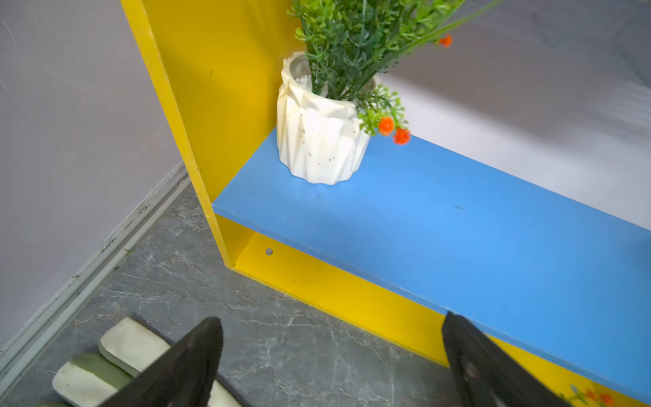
<question>distance left right from fingers to the white pot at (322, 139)? (in centimeters) Tell me briefly.</question>
<answer>Around 0.4 cm to the left.</answer>
<question>How far vertically does the white pot sit from the gripper's forward line, in the gripper's own frame? (in centimeters) Tell me briefly.</question>
<answer>Target offset 4.6 cm up.</answer>
<question>Can you tell how far the white pot is from the camera? (in centimeters) Tell me briefly.</question>
<answer>Estimated at 18.7 cm.</answer>
